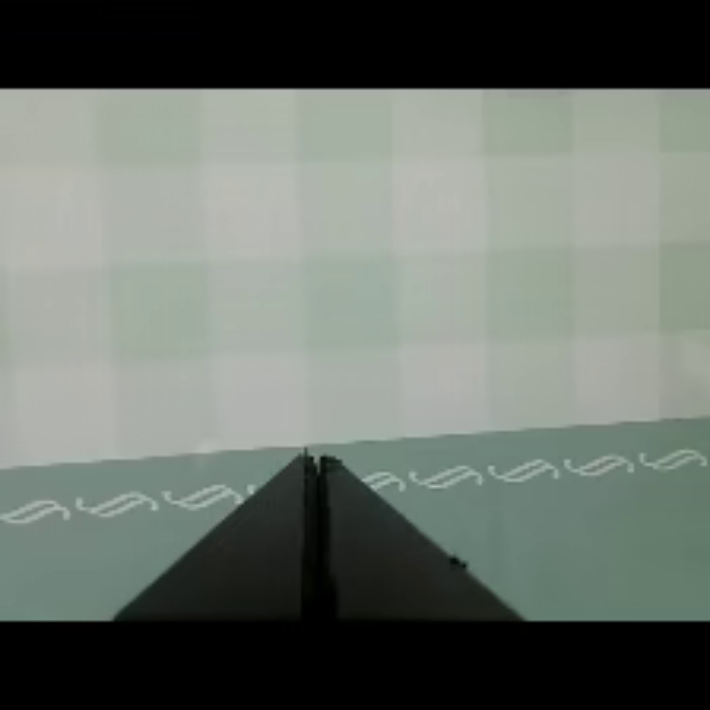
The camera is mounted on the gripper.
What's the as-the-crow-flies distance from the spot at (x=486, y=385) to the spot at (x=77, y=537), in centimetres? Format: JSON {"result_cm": 18.2}
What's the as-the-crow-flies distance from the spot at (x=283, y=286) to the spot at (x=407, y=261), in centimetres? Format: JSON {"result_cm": 5.2}
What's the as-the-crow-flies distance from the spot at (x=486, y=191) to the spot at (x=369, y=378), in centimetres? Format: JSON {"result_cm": 9.2}
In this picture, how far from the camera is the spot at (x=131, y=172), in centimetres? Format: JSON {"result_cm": 30.0}
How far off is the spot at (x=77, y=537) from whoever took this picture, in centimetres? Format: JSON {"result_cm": 31.2}
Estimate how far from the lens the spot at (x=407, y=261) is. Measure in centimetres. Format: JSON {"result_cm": 31.7}
